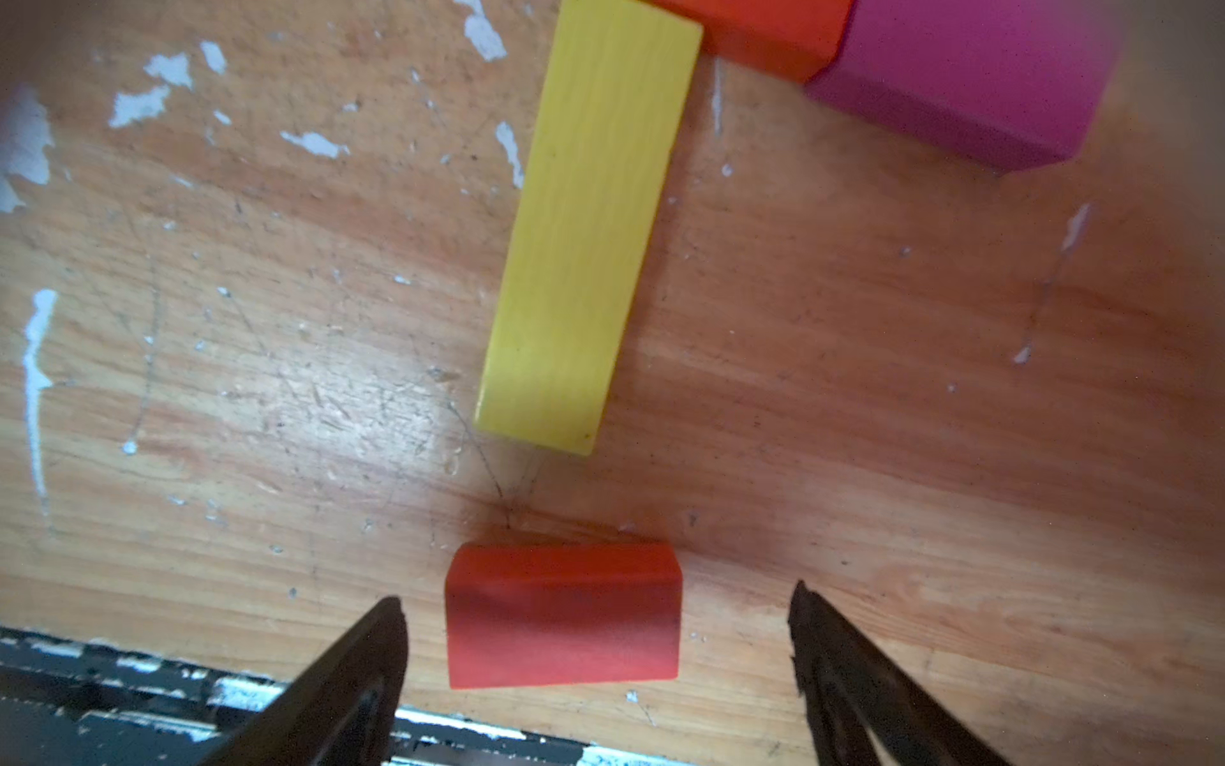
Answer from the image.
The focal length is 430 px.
What is the maximum extent of the loose red block @ (564,616)?
1) 0.107 metres
2) 0.060 metres
2)
Please compute the straight-line distance between the loose red block @ (564,616) and the long yellow block @ (583,233).
1) 0.088 metres
2) 0.048 metres
1)
If I'm looking through this camera, how far away is the loose red block @ (564,616)?
1) 0.059 metres
2) 0.110 metres
2)
